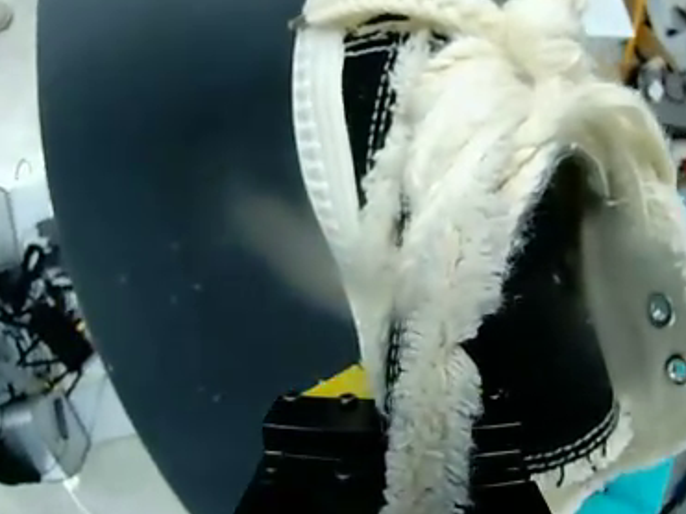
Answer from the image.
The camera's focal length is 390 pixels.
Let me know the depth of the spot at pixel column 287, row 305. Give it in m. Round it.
Estimated at 0.39 m.
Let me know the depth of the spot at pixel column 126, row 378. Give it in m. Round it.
Estimated at 0.36 m.
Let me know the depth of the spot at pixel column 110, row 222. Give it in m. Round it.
Estimated at 0.34 m.
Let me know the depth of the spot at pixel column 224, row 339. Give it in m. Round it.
Estimated at 0.38 m.
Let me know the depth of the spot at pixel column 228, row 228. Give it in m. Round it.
Estimated at 0.37 m.
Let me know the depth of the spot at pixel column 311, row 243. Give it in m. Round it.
Estimated at 0.39 m.
